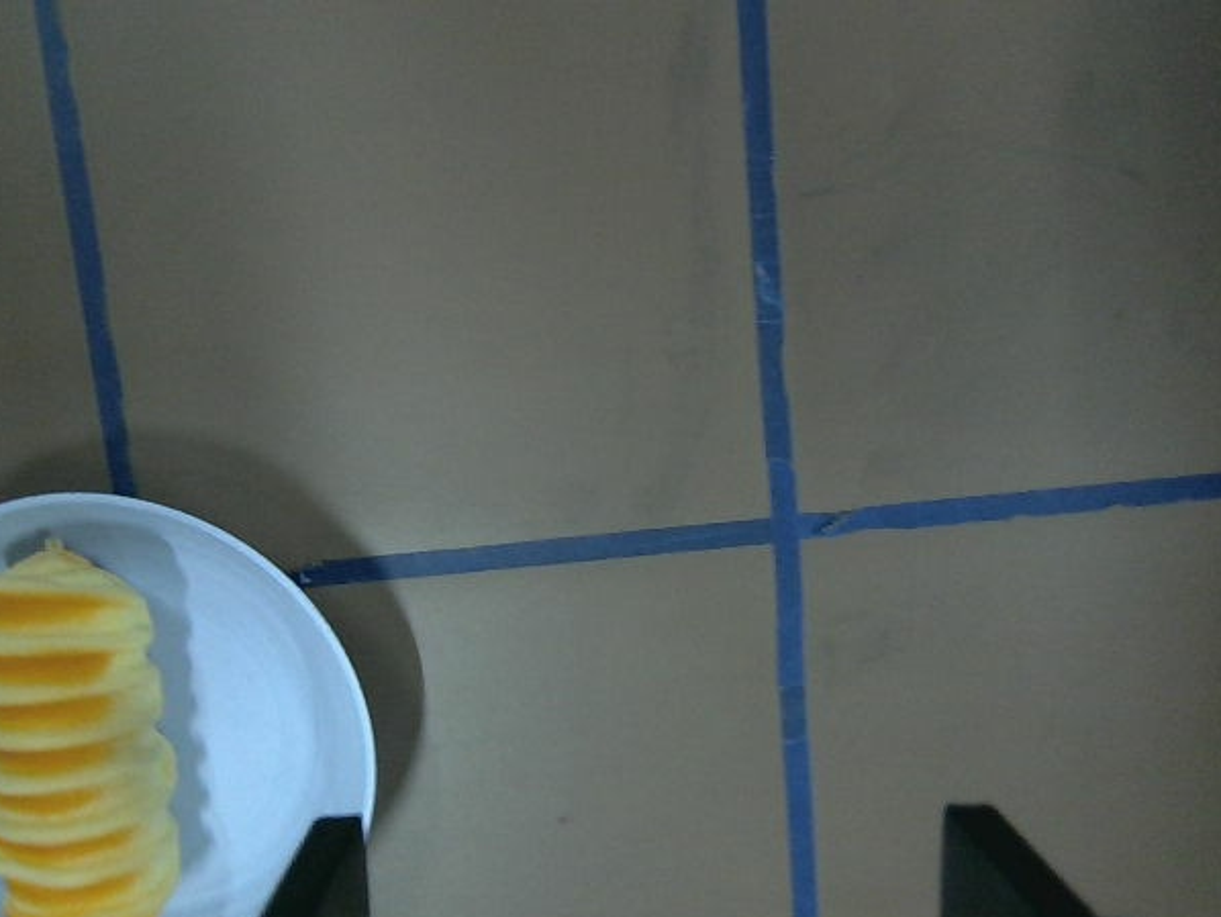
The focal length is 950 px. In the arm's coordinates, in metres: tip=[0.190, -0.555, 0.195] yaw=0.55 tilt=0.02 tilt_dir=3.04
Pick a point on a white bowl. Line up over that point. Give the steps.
White bowl: at (268, 719)
Where the gripper would land: (621, 590)
Gap right in the image ~ -0.138 m
Gap up in the image ~ -0.049 m
Image right, in the arm's axes = (cos(yaw), sin(yaw)) = (cos(0.55), sin(0.55)) = (0.853, 0.523)
Image up, in the arm's axes = (-sin(yaw), cos(yaw)) = (-0.523, 0.853)
Move = gap right * image right + gap up * image up = -0.138 * (0.853, 0.523) + (-0.049) * (-0.523, 0.853) = (-0.092, -0.114) m
Goal = tip + move = (0.190, -0.555) + (-0.092, -0.114) = (0.098, -0.669) m
Length of the move = sqrt((-0.092)**2 + (-0.114)**2) = 0.146 m
Lined up before moving (within 0.02 m)? 0.146 >= 0.02, so no
